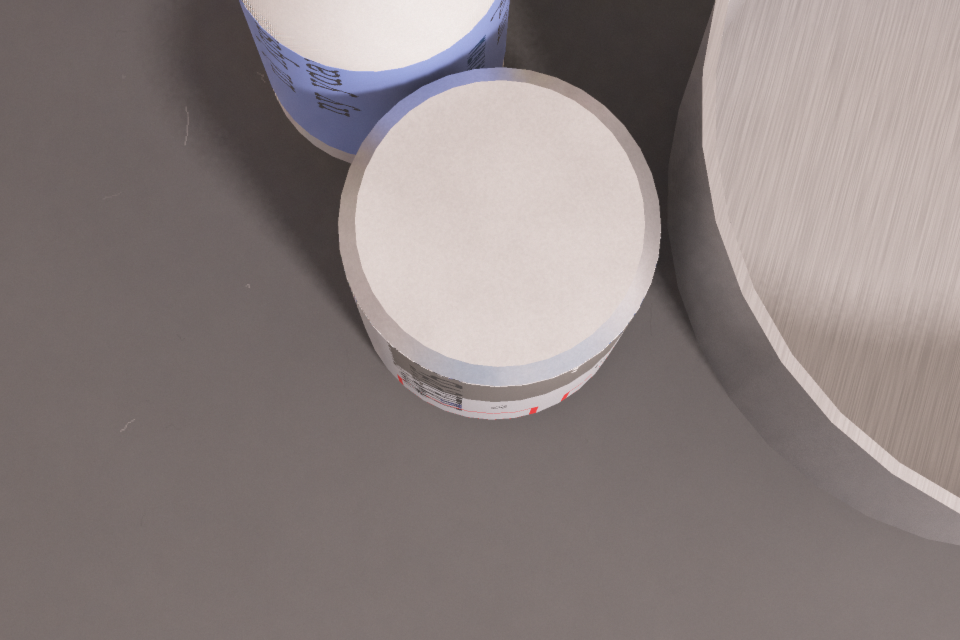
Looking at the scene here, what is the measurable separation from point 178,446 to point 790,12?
0.209 m

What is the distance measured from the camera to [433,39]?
0.476m

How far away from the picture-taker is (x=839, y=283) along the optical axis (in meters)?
0.598

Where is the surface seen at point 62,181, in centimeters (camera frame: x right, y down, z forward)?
(-11.6, -3.9, 60.4)

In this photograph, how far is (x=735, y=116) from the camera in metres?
0.604

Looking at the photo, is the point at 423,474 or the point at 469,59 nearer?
the point at 469,59

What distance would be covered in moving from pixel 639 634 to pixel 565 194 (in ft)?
0.499

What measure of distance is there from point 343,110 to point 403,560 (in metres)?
0.131

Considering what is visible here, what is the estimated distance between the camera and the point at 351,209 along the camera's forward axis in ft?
1.618

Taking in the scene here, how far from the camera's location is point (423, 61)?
19.33 inches

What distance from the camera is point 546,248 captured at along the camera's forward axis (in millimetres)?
491

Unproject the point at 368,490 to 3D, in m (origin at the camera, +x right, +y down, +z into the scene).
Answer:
(-0.031, 0.047, 0.594)

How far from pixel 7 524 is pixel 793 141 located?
24.1cm

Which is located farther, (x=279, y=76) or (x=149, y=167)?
(x=149, y=167)

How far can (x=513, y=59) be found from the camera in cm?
60.9

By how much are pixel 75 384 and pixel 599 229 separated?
178 mm

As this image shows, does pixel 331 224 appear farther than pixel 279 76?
Yes

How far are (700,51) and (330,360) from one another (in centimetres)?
14.1

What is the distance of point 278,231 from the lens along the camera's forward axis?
1.977 ft

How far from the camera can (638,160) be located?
0.496 m

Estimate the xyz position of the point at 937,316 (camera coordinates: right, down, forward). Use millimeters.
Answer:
(126, -1, 597)
